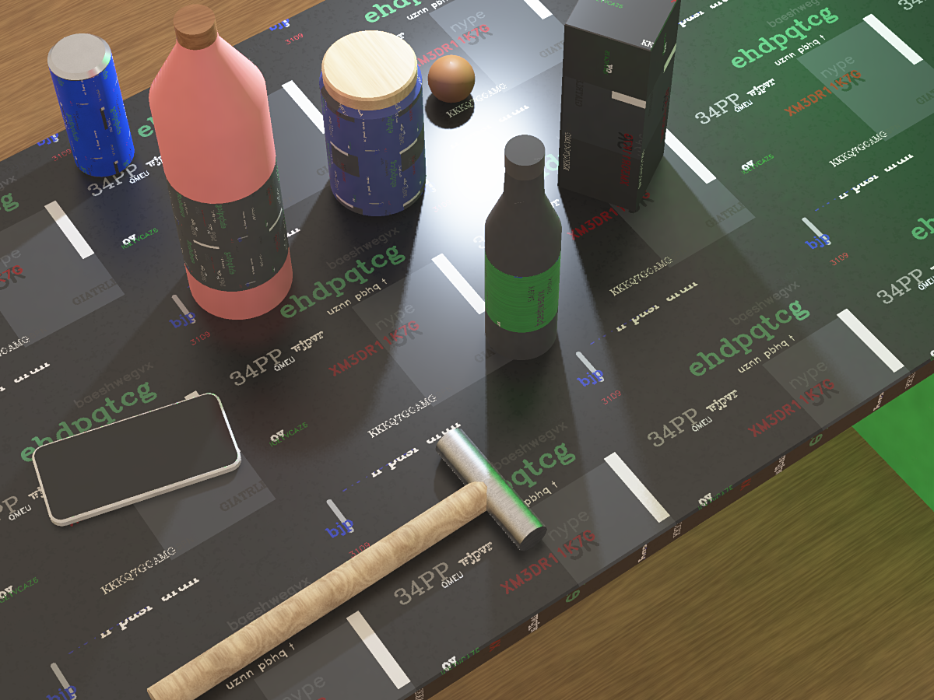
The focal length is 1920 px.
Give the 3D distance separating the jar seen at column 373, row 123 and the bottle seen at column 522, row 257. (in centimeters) 19
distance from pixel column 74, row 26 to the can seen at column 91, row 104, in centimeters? 131
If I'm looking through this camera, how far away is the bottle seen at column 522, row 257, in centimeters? 147
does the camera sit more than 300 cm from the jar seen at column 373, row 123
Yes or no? No
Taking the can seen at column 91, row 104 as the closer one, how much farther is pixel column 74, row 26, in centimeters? 125
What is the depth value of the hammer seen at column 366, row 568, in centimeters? 145
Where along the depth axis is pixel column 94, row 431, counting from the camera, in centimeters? 154
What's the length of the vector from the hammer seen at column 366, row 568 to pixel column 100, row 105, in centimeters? 47
